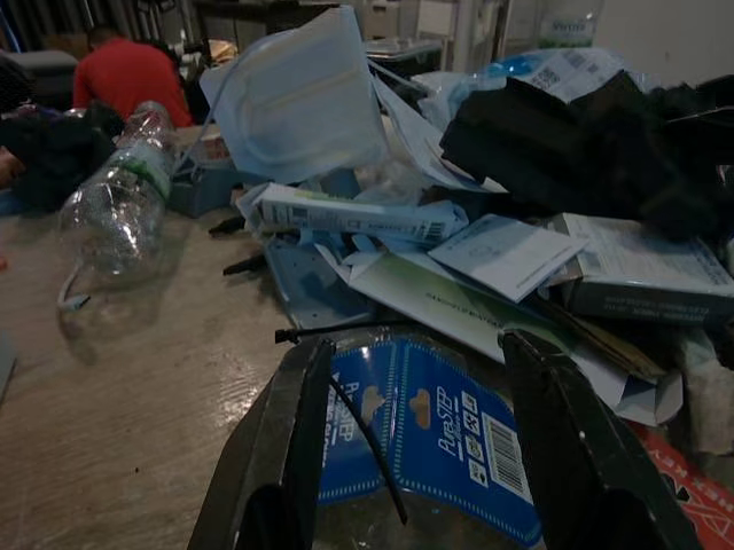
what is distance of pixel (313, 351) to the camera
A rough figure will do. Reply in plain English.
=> Pixel (313, 351) appears at a camera distance of 4 inches.
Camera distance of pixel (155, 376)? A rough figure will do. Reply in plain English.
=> In camera coordinates, pixel (155, 376) has a depth of 10 inches.
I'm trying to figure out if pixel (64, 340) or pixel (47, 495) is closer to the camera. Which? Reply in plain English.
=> Of the two, pixel (64, 340) and pixel (47, 495), the one nearest the camera is pixel (47, 495).
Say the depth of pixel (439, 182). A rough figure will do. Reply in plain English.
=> Along the camera's viewing axis, pixel (439, 182) is 12 inches out.
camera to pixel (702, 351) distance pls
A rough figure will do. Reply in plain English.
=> Measured from the camera, pixel (702, 351) is 9 inches away.
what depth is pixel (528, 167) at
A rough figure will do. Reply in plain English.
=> In this image, the depth of pixel (528, 167) is roughly 12 inches.
